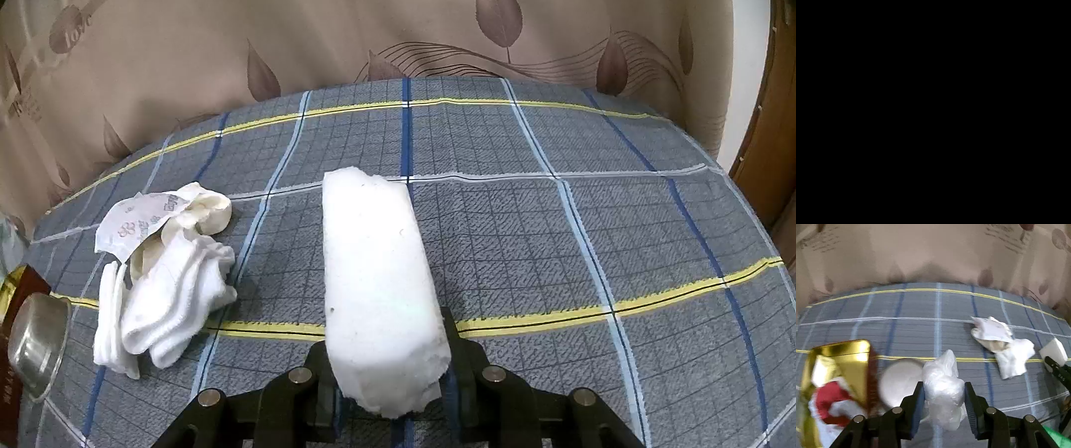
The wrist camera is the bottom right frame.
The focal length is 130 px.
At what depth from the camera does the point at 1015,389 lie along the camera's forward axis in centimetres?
22.2

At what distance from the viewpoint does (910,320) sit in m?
0.319

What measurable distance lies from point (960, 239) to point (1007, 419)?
0.387 metres

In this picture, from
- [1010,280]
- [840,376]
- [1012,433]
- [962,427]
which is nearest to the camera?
[1012,433]

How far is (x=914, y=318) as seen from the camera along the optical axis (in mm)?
323

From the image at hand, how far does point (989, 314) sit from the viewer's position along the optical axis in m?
0.348

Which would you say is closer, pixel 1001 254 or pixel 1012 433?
pixel 1012 433

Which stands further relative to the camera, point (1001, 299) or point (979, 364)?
point (1001, 299)

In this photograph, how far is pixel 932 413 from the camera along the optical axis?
0.357ft

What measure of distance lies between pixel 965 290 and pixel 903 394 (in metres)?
0.337

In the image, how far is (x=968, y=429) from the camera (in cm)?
17.7

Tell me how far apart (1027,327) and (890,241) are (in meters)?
0.467

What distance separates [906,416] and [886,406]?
0.433 feet

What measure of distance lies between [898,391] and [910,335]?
0.458ft

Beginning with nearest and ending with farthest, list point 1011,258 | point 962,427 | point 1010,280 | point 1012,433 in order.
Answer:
point 1012,433, point 962,427, point 1011,258, point 1010,280

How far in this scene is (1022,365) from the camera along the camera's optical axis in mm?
217

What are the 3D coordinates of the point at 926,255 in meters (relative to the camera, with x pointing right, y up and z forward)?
(-0.022, 0.226, 0.322)

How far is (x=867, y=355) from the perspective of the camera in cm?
20.8

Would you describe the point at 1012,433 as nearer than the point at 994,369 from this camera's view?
Yes

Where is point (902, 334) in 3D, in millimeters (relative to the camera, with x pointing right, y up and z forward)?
(-72, 5, 294)

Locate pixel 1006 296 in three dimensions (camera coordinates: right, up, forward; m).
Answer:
(0.249, 0.142, 0.392)

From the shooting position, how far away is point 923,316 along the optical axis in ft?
1.072

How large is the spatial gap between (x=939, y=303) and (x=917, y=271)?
0.123 meters
